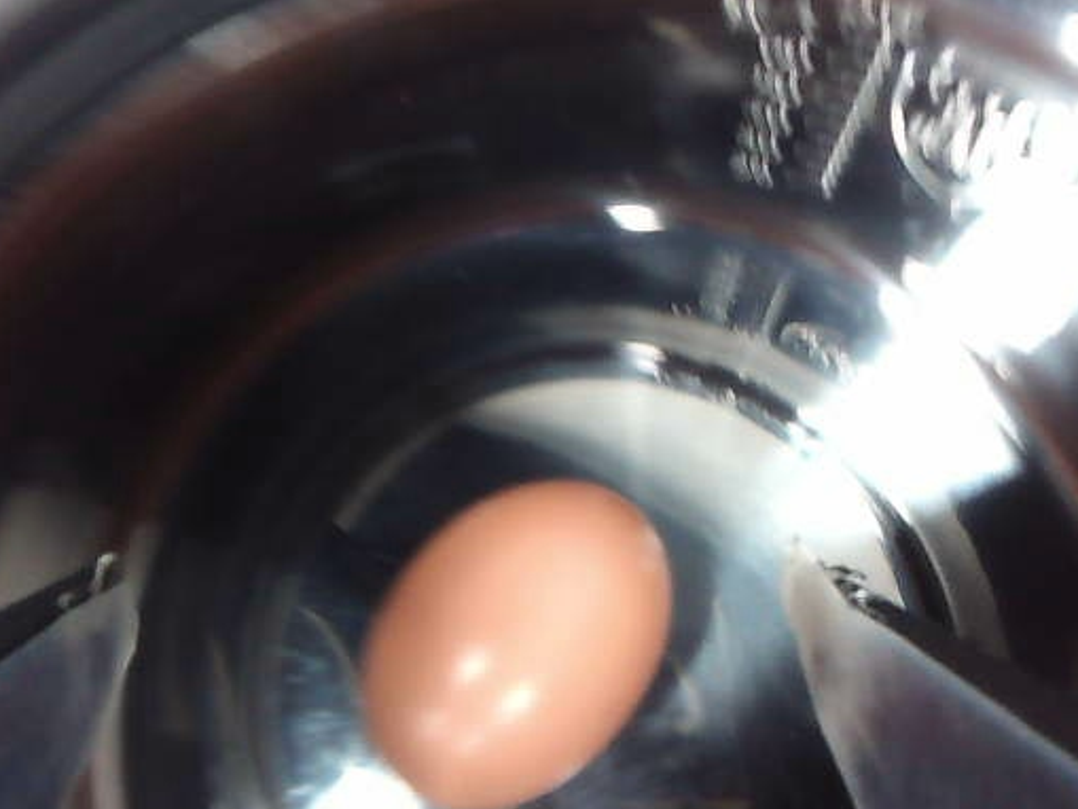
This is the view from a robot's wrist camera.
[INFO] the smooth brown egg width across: 56 millimeters
